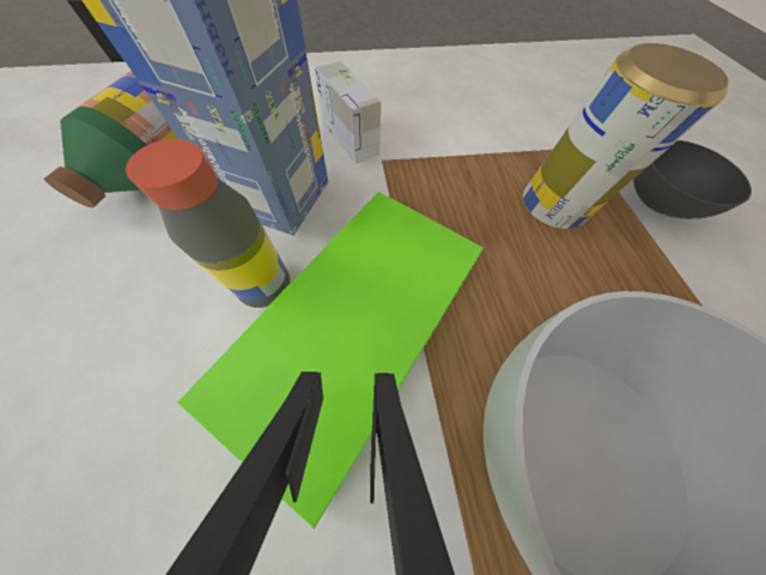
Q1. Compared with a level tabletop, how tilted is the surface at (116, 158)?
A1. 68°

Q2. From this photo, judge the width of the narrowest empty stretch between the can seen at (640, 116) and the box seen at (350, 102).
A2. 6.3 inches

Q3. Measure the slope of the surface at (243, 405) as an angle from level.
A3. 0°

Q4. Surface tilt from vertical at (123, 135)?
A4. 40°

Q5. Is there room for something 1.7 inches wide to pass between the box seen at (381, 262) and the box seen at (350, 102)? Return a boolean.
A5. true

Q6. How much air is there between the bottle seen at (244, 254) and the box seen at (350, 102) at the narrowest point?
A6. 5.6 inches

